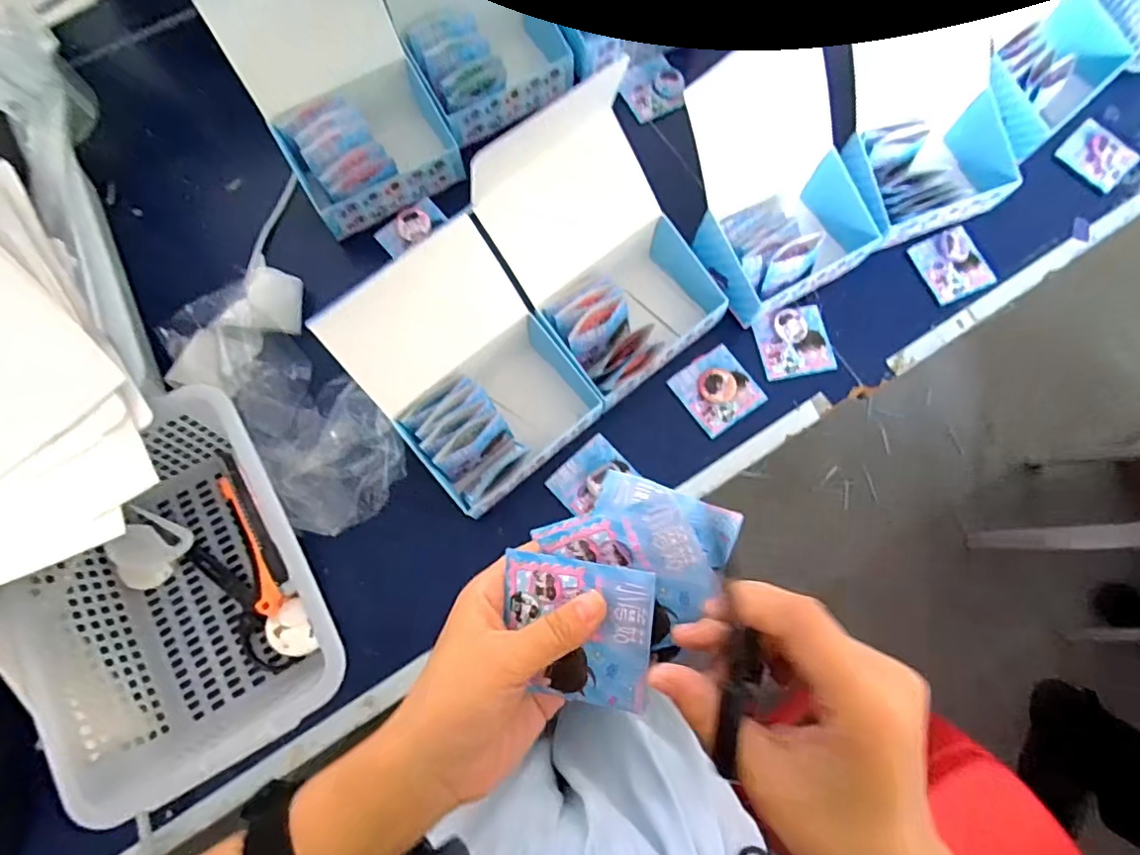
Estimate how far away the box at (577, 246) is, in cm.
49.3
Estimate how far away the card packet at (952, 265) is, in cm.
58.4
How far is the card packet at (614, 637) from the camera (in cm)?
25.9
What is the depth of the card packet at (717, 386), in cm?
53.7
